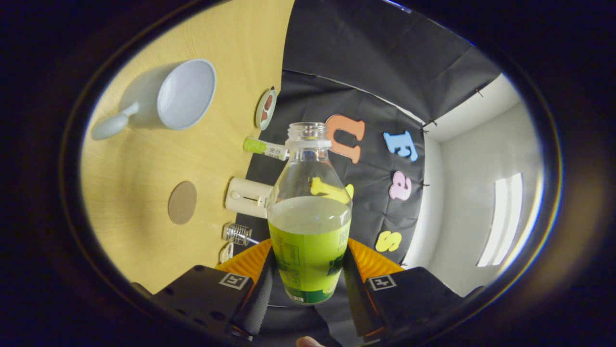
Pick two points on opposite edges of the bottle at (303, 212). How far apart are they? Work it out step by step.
Physical size ≈ 5.7 cm
Edges: (267, 210), (351, 216)
Size in the image = √((351 - 267)² + (216 - 210)²) = 84 px
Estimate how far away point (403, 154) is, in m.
1.065
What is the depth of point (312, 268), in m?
0.095
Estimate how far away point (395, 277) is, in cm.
6.2
